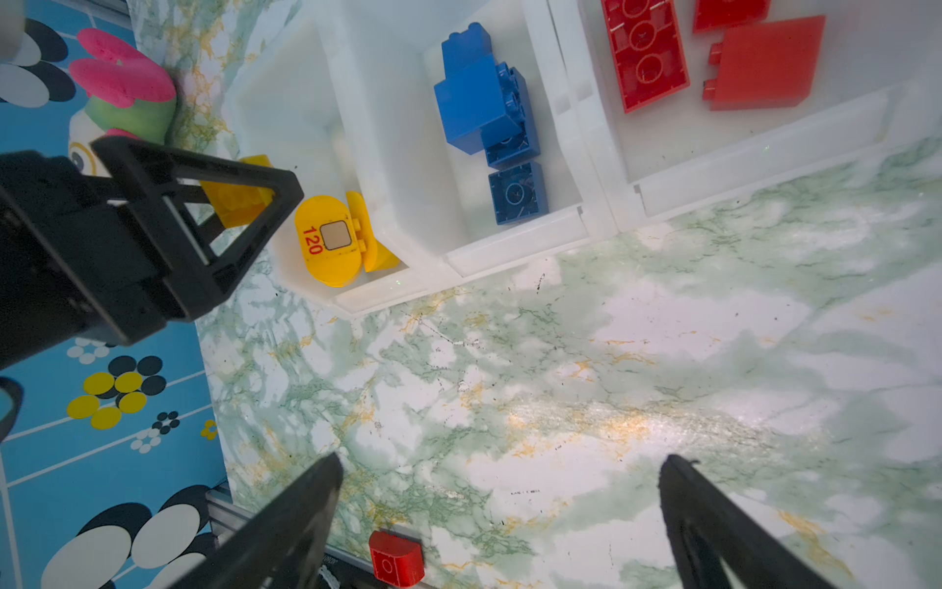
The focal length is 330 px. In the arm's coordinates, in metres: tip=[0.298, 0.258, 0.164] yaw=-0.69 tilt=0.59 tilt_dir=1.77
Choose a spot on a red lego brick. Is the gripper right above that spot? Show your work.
Red lego brick: pixel (642, 21)
Going straight down, the gripper lands at: (593, 342)
Error right in the image: about 0.026 m
Error up in the image: about 0.170 m
Image right, in the arm's axes = (cos(yaw), sin(yaw)) = (cos(-0.69), sin(-0.69)) = (0.771, -0.637)
Image up, in the arm's axes = (-sin(yaw), cos(yaw)) = (0.637, 0.771)
Move = error right * image right + error up * image up = 0.026 * (0.771, -0.637) + 0.170 * (0.637, 0.771) = (0.128, 0.115) m
Target = tip + move = (0.298, 0.258) + (0.128, 0.115) = (0.426, 0.373) m
Distance to move = sqrt(0.128^2 + 0.115^2) = 0.172 m
Lined up (within 0.02 m)? 0.172 >= 0.02, so no
